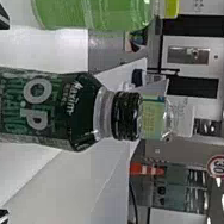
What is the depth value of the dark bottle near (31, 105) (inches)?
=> 7.2
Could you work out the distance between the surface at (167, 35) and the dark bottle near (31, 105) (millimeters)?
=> 10867
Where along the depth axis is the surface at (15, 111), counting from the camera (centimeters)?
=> 18.7
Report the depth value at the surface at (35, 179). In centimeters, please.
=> 31.0
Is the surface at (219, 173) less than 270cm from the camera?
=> no
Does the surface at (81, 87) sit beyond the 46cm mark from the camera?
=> no
